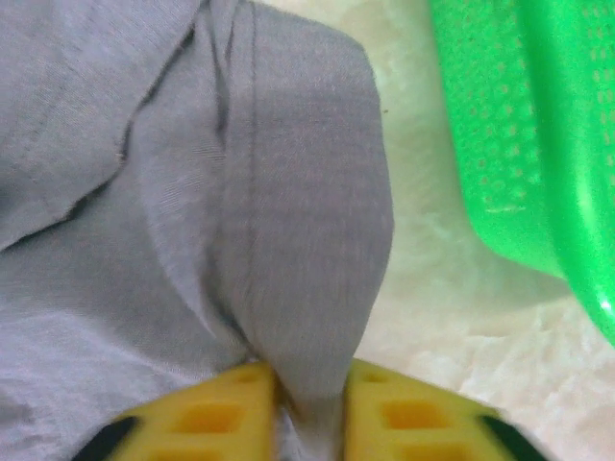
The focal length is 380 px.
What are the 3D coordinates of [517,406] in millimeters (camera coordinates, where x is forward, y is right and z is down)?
(196, 110, 90)

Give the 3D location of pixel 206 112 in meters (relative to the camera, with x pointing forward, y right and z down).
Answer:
(0.141, -0.038, -0.045)

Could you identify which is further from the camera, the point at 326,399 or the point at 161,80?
the point at 161,80

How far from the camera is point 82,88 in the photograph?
0.468ft

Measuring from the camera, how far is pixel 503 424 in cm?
6.2

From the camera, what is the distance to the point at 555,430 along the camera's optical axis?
20.0 centimetres

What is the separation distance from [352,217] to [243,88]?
64mm

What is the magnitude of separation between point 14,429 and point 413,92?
217mm

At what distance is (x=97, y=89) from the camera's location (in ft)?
0.470

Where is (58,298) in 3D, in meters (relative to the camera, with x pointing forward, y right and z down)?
(0.128, -0.085, 0.022)

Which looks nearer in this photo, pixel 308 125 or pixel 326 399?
pixel 326 399

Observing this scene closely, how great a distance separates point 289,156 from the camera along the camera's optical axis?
13.0 centimetres

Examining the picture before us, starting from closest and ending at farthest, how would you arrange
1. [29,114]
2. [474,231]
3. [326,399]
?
[326,399] < [29,114] < [474,231]

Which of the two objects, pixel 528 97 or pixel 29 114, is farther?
pixel 29 114

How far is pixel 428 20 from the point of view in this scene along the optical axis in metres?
0.192

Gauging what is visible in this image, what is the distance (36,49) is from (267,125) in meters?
0.092

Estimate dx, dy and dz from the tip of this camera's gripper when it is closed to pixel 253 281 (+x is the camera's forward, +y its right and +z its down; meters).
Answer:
(0.019, -0.017, -0.021)

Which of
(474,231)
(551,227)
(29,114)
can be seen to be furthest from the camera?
(474,231)

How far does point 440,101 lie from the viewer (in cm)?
19.2

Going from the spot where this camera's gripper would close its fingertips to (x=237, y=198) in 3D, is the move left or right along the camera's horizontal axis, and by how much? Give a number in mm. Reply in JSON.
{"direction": "left", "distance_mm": 24}

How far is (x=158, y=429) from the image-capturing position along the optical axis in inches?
2.38

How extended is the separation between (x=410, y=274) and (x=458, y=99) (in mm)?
83

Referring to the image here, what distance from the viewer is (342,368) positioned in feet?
0.257

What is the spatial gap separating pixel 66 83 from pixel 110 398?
0.387 ft

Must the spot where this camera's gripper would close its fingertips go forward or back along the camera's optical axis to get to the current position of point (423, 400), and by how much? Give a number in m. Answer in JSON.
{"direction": "back", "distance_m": 0.023}

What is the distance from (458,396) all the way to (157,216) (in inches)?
4.33

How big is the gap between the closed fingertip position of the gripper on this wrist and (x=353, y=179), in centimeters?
6.6
